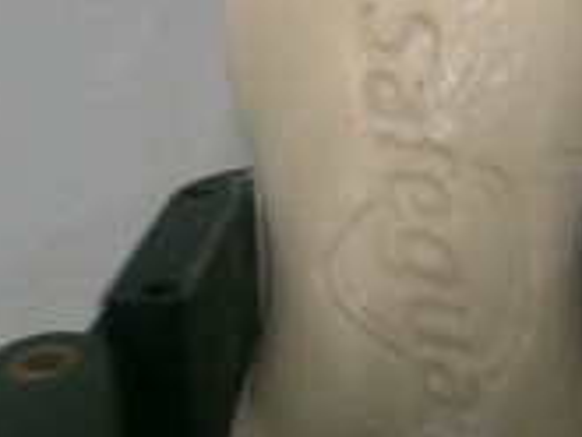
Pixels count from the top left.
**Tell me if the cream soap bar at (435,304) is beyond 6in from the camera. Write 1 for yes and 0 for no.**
0

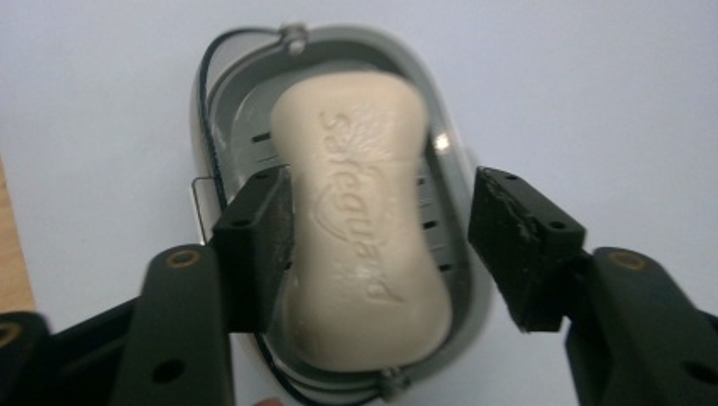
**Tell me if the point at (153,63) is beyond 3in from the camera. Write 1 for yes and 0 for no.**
1

